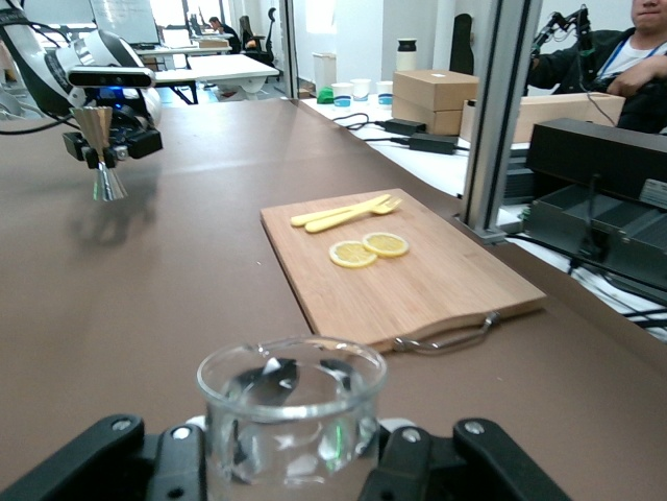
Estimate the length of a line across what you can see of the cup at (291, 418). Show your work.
Actual size ≈ 5.0 cm
Endpoints: (206, 418), (375, 418)
Apparent size = 375 − 206 = 169 px
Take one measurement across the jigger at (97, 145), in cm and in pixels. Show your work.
Actual size ≈ 13.1 cm
Endpoints: (90, 106), (107, 201)
Apparent size = √((107 − 90)² + (201 − 106)²) = 97 px
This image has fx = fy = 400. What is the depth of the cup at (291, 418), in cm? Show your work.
Distance from the camera = focal length × actual size / apparent size = 400 × 5.0 / 169 = 11.8 cm
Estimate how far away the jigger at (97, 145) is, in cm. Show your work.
Distance from the camera = focal length × actual size / apparent size = 400 × 13.1 / 97 = 54.0 cm
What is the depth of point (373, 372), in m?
0.16
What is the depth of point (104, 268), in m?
0.51
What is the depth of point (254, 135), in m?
1.08
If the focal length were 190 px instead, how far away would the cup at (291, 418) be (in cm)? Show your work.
Distance from the camera = focal length × actual size / apparent size = 190 × 5.0 / 169 = 5.6 cm
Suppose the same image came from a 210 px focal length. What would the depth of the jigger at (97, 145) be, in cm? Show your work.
Distance from the camera = focal length × actual size / apparent size = 210 × 13.1 / 97 = 28.4 cm
